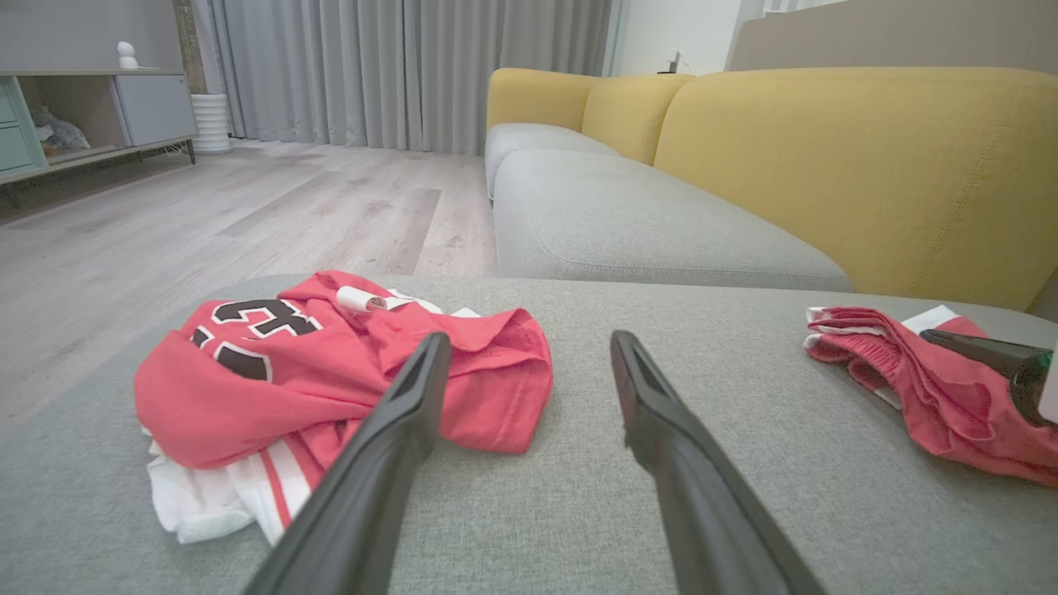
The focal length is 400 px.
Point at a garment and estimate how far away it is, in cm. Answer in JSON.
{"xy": [262, 381], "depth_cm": 17.4}
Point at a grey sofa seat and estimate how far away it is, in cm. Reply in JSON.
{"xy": [600, 220], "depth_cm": 68.9}
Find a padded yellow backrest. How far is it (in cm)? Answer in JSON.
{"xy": [890, 159], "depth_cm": 65.5}
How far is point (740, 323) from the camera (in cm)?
35.3
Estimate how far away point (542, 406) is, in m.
0.22
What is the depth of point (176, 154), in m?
2.44
